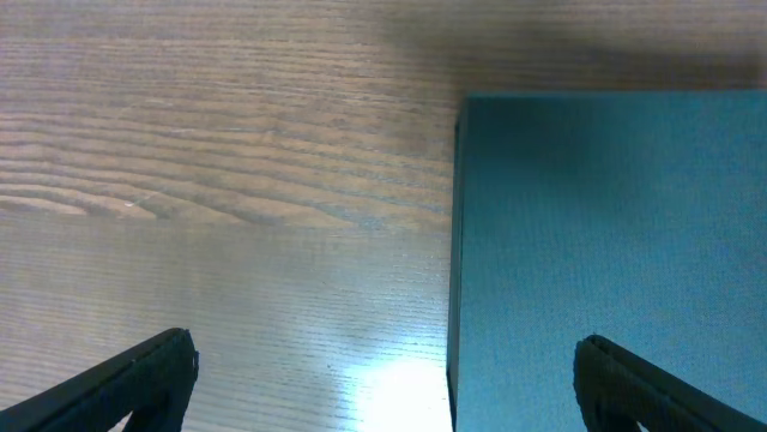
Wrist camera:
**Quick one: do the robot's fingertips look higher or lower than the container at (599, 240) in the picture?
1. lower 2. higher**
1

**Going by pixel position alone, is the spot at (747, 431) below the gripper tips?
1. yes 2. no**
1

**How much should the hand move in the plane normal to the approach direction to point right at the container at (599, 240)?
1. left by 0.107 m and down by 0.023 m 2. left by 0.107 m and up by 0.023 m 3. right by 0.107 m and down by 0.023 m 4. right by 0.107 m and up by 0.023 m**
3

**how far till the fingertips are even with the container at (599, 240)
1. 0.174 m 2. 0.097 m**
2

